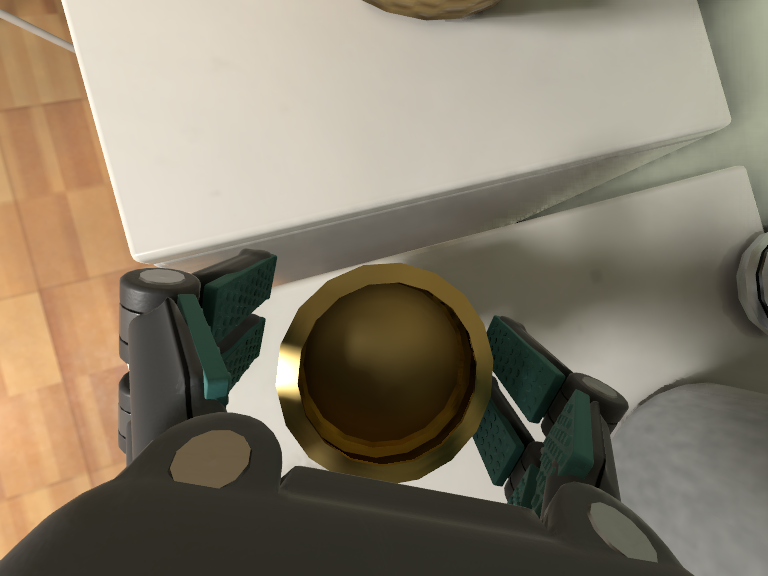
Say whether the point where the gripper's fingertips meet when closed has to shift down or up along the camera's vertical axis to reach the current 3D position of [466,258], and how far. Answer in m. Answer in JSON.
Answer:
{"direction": "up", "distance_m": 0.048}

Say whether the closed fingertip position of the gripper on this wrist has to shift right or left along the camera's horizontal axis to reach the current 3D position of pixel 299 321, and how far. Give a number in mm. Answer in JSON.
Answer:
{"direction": "left", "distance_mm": 22}

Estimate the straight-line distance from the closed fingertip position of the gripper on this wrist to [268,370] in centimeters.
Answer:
11.7

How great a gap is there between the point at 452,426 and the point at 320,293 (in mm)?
68

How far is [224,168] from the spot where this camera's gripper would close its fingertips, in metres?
0.18

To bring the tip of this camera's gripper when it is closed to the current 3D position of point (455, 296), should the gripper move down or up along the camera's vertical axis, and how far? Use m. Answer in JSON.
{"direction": "up", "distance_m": 0.021}

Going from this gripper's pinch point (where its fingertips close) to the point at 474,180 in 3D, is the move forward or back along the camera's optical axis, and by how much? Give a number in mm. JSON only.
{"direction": "forward", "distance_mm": 108}

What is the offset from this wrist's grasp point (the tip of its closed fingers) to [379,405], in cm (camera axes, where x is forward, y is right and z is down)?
(-2.2, 0.2, 2.0)

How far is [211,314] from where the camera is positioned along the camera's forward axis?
78mm

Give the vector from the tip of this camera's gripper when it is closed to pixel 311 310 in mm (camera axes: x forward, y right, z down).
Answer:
(-40, -19, -17)

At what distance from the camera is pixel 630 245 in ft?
0.83

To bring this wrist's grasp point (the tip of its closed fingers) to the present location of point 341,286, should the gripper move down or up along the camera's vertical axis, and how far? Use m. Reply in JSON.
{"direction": "up", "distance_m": 0.024}

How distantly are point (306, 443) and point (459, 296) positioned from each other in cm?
6.7

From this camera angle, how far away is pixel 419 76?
23.1cm

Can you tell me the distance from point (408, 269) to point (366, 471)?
0.212 feet

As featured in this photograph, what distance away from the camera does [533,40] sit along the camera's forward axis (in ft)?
0.81

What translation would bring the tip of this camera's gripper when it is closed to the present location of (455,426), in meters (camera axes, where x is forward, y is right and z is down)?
(-0.026, 0.030, 0.026)

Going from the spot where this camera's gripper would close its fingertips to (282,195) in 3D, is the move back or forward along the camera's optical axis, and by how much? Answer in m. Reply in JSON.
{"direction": "forward", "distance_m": 0.084}

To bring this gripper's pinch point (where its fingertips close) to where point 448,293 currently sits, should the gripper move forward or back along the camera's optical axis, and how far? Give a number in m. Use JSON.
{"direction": "back", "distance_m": 0.033}

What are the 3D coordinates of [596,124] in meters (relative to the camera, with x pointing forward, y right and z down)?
(0.254, 0.193, -0.148)
